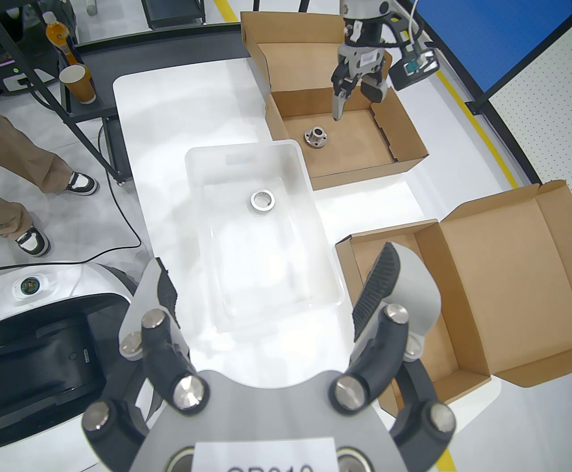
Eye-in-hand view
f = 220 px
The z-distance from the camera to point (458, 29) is 126.2 cm.
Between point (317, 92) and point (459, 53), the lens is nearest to point (317, 92).
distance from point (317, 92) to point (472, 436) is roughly 164.2 cm
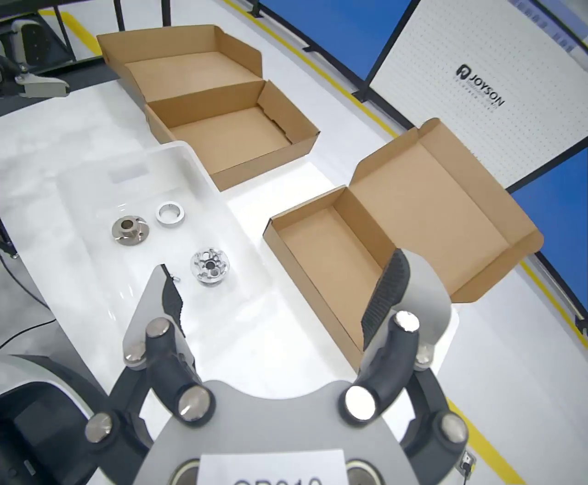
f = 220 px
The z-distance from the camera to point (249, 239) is 33.9 cm.
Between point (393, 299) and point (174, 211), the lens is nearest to point (393, 299).
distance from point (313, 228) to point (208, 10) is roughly 227.5 cm
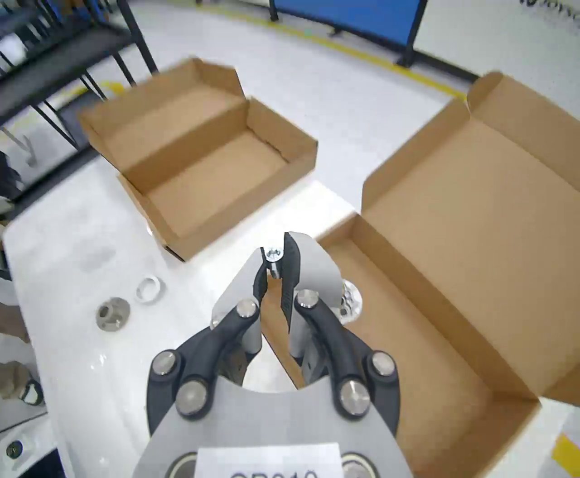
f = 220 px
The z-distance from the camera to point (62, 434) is 28.4 cm.
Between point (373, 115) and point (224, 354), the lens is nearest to point (224, 354).
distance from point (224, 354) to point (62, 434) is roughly 45.2 cm
